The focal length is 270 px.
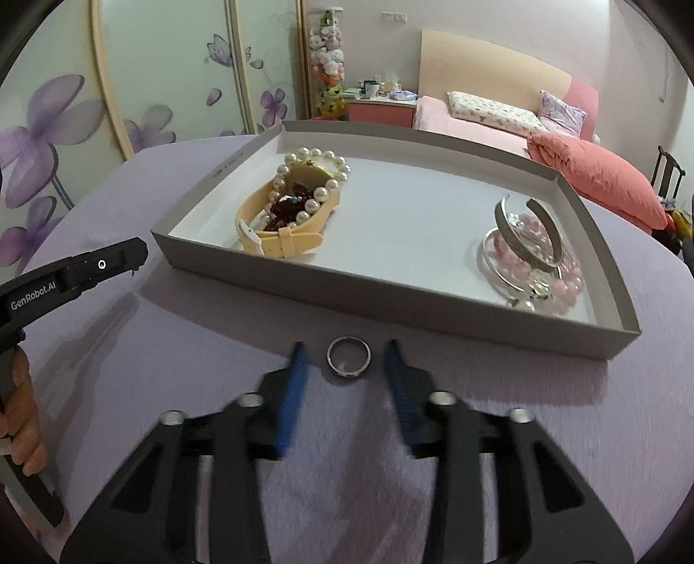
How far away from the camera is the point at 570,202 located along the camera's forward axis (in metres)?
0.188

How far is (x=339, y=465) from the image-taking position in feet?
0.310

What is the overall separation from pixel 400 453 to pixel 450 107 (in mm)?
1894

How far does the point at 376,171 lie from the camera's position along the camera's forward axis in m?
0.241

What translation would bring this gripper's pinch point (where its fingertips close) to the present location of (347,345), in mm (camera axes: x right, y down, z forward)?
(-1, -5, 1)

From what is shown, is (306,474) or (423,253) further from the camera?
(423,253)

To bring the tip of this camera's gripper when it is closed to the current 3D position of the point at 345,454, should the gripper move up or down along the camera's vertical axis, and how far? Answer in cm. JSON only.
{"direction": "down", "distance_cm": 3.7}

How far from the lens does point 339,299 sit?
13.3cm

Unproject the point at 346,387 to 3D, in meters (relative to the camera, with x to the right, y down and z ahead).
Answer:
(0.000, 0.049, 0.118)

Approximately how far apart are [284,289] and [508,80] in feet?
6.973

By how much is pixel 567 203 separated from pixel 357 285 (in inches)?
9.51

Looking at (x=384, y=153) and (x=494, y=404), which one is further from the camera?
(x=384, y=153)

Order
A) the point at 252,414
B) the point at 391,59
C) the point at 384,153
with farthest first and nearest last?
the point at 391,59 → the point at 384,153 → the point at 252,414

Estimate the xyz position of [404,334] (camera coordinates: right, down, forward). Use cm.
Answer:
(3.0, 2.7, 13.4)

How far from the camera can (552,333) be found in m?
0.105

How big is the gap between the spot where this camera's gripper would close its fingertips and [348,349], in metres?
0.003

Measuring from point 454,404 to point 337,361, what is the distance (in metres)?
0.066

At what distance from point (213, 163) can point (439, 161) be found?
26.5 cm

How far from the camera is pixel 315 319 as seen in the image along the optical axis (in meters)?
0.141

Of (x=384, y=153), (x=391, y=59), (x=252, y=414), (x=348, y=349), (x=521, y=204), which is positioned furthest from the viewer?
(x=391, y=59)

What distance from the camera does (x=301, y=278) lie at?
5.02 inches

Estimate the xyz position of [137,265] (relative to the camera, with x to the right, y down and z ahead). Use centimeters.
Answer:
(-13.3, -1.0, 13.2)

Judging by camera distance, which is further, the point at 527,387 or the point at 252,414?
the point at 527,387

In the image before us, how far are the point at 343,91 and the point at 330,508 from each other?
216.4 cm

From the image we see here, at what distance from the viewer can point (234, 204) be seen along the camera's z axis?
213 mm

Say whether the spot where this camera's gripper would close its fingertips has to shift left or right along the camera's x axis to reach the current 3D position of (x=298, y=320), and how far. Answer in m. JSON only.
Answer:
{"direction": "left", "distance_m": 0.027}

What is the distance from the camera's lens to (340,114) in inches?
66.20
